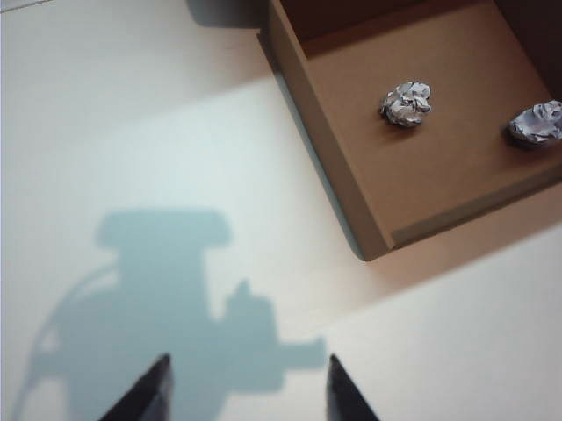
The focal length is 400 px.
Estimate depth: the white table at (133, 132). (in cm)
30 cm

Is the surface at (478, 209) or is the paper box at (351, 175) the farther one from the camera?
The surface at (478, 209)

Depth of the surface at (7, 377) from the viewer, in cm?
26 cm

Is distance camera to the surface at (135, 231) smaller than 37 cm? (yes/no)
Yes

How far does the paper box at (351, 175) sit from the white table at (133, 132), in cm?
17 cm

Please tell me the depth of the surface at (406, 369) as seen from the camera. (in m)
0.28 m

